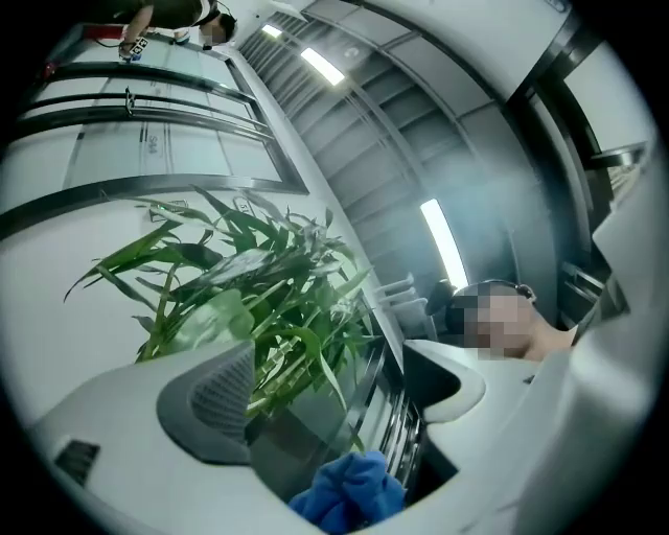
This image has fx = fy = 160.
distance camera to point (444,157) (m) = 1.56
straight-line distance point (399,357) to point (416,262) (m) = 1.43
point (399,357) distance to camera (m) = 2.03
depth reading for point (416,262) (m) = 2.19
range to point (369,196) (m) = 2.20
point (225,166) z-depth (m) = 1.01
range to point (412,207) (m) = 1.98
